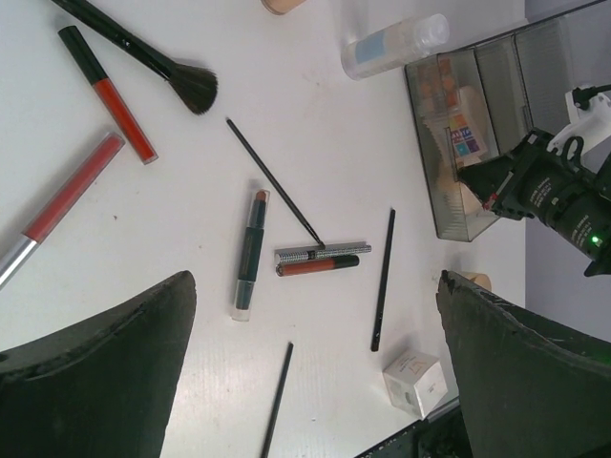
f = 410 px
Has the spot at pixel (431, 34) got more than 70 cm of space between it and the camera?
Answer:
no
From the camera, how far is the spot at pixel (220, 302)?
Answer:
Roughly 37.2 cm from the viewpoint.
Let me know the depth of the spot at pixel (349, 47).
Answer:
Roughly 44.1 cm.
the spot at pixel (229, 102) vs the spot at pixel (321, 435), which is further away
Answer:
The spot at pixel (321, 435).
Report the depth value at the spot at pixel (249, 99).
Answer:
Around 38.4 cm.
